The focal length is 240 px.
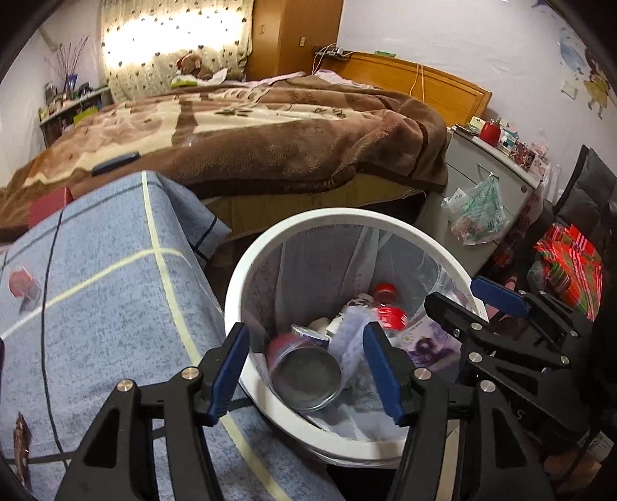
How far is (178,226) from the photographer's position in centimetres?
26.6

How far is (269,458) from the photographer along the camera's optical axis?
105 millimetres

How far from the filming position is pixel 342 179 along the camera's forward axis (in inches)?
23.43

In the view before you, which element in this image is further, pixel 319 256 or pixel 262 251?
pixel 319 256

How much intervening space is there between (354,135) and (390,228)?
0.490 m

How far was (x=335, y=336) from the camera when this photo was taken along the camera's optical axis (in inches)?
8.10

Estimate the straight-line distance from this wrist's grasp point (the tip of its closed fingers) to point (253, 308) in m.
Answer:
0.093

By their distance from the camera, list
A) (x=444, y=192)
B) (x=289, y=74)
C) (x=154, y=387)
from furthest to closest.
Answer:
(x=289, y=74)
(x=444, y=192)
(x=154, y=387)

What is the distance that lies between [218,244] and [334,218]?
0.252m

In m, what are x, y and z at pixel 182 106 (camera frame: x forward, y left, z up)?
(0.720, 0.507, 0.655)

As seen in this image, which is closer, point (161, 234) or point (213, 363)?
point (213, 363)

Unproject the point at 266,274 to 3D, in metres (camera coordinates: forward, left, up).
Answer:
(0.227, 0.037, -0.008)

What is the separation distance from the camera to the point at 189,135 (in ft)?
1.748

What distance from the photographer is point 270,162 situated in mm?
503

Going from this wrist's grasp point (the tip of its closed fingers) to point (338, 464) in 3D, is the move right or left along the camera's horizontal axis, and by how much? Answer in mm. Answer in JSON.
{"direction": "right", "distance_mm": 21}

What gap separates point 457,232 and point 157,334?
94.6 centimetres

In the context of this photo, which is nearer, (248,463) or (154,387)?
(154,387)

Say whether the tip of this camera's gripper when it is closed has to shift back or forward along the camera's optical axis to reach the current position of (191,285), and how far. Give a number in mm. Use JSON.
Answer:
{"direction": "forward", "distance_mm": 58}

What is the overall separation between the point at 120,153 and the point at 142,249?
1.757 feet

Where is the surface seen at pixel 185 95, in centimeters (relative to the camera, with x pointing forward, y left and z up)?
(90.5, 64.0, 90.8)

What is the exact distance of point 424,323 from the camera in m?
0.193

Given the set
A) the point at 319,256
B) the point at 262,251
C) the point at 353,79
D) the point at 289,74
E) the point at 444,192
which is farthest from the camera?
the point at 289,74

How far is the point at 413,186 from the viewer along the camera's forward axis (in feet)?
2.604

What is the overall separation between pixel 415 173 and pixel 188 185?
73.4cm

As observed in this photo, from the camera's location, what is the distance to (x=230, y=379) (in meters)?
0.084

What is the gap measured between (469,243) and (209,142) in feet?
2.973

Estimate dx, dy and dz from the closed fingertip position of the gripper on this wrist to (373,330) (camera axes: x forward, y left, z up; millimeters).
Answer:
(-27, -32, 5)
